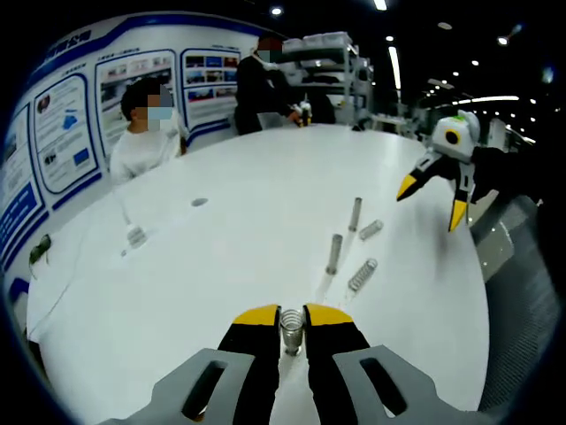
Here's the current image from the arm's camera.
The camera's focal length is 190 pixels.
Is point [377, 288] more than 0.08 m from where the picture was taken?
Yes
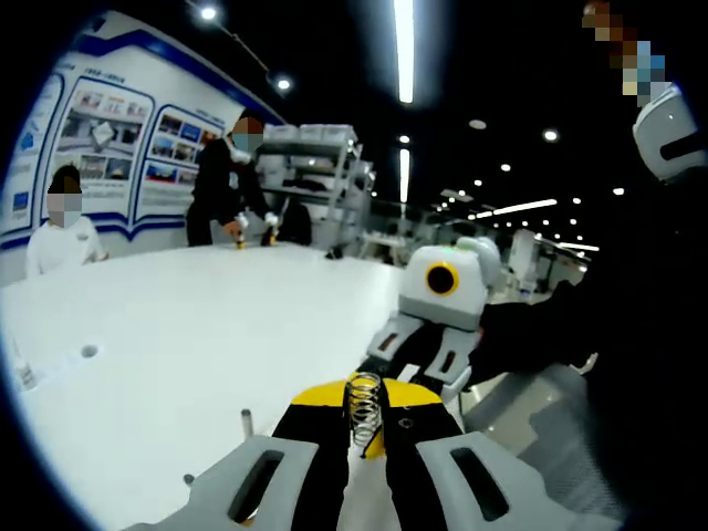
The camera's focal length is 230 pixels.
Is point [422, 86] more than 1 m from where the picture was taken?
Yes
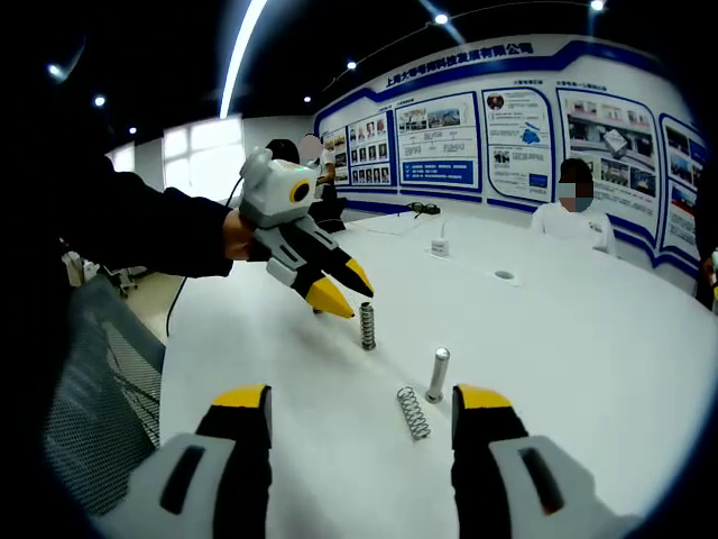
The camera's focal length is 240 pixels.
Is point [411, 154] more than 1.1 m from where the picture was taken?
Yes
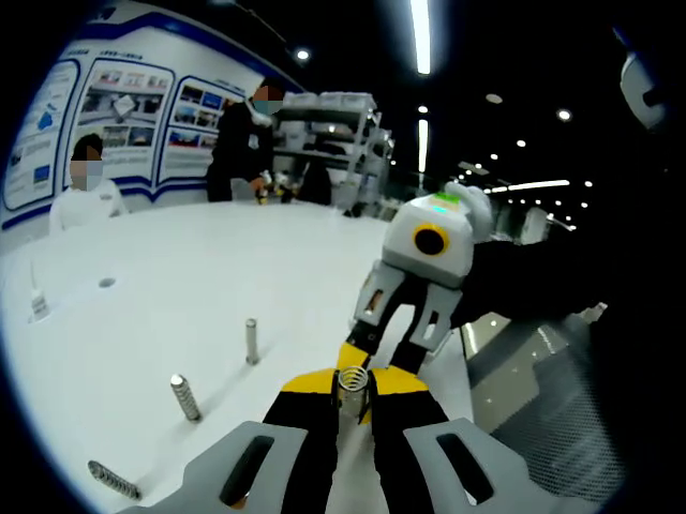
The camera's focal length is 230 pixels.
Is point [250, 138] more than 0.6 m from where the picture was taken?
Yes
